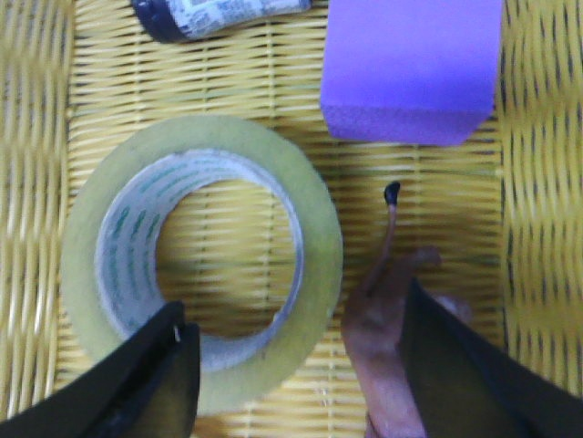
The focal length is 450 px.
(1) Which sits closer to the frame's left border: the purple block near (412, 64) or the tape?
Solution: the tape
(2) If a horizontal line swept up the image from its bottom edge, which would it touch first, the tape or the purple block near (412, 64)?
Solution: the tape
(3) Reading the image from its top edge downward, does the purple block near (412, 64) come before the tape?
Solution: yes
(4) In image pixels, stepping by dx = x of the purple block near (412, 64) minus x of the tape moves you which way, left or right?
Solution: right
